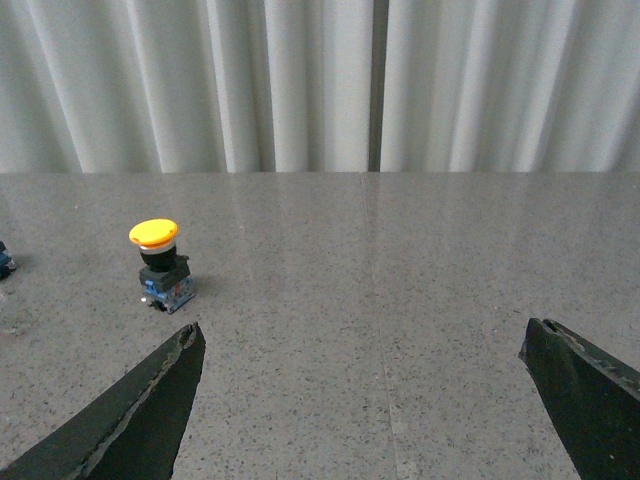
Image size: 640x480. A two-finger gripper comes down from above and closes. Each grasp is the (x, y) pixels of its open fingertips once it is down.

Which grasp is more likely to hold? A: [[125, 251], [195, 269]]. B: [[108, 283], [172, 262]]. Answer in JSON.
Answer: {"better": "A", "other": "finger_hits_object"}

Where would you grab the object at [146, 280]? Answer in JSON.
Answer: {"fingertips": [[124, 267], [195, 251]]}

